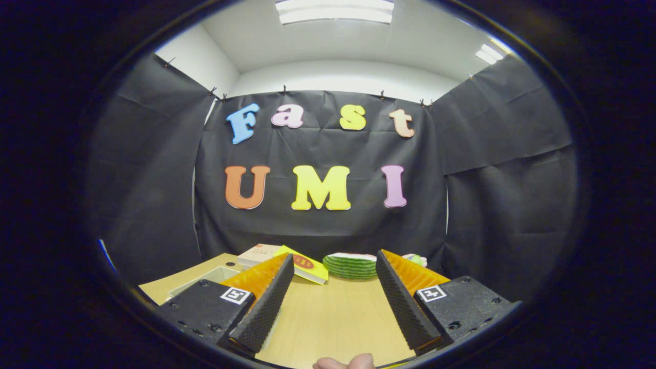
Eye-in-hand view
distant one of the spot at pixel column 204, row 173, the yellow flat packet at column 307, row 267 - The spot at pixel column 204, row 173.
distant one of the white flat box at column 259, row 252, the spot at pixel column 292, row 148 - The spot at pixel column 292, row 148.
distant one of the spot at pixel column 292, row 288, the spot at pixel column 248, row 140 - The spot at pixel column 248, row 140.
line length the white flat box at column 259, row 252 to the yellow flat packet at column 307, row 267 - 248 mm.
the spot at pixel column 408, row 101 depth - 1202 mm.
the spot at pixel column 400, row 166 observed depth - 1112 mm.
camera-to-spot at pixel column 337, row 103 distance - 1156 mm.
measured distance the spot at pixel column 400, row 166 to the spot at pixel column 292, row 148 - 761 mm.
